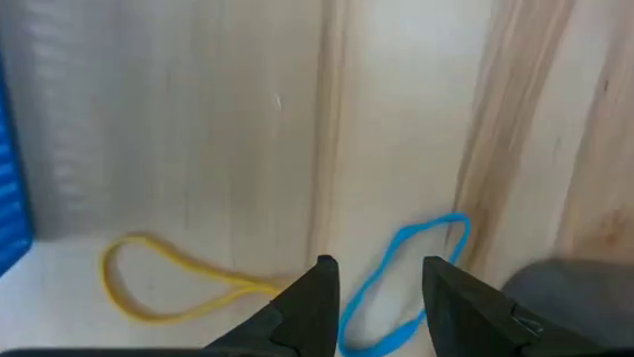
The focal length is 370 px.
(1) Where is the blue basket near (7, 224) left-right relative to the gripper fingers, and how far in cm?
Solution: 13.2 to the left
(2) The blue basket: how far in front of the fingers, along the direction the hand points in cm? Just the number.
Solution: 2.2
